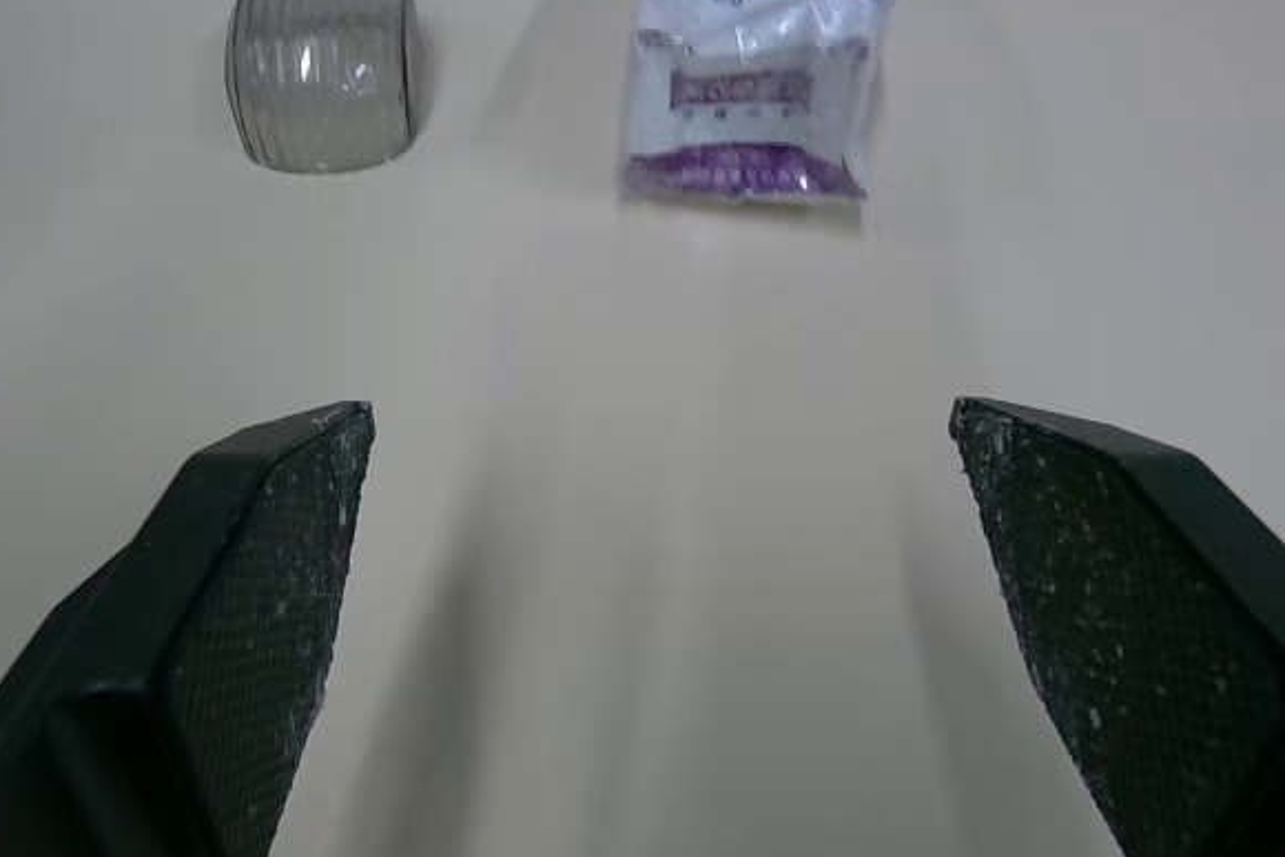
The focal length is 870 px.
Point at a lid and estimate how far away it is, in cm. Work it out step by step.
Position in the image: (326, 87)
Opposite edges: (224, 59), (419, 59)
Size in pixels = 419 - 224 = 195 px
Actual size ≈ 4.5 cm
Depth = focal length · actual size / size in pixels = 870 · 4.5 / 195 = 20.1 cm
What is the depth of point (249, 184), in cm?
20.9
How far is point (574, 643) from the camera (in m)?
0.14
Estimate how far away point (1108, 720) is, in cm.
7.2
